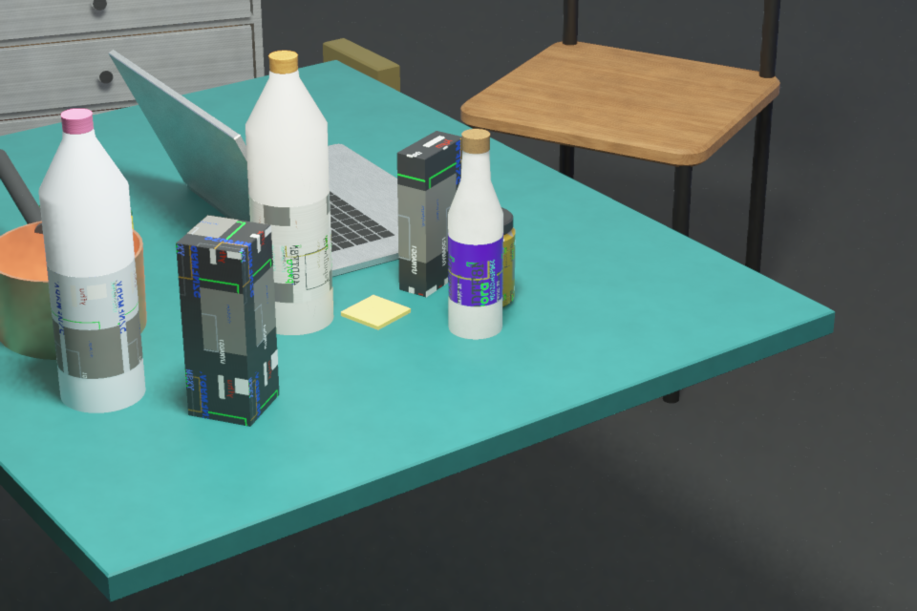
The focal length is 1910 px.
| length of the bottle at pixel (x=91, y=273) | 0.32 m. |
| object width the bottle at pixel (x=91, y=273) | 0.09 m. |
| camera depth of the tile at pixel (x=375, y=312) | 2.17 m. |
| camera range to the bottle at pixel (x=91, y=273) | 1.90 m. |
